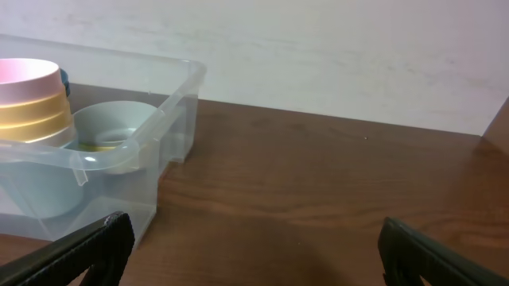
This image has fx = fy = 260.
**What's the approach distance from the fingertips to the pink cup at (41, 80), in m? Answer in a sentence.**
Along where the gripper points, the separation between its tips and the pink cup at (41, 80) is 0.139 metres.

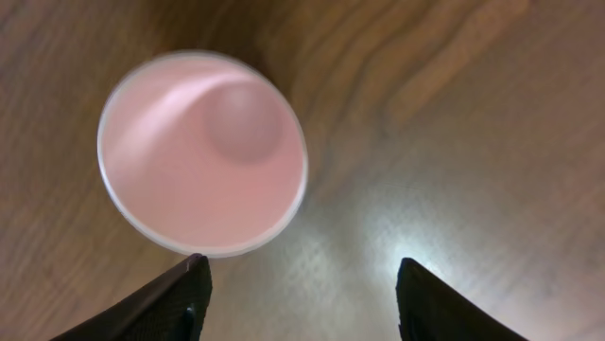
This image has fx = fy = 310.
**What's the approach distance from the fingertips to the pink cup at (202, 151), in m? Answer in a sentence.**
Along where the gripper points, the separation between its tips and the pink cup at (202, 151) is 0.097 metres.

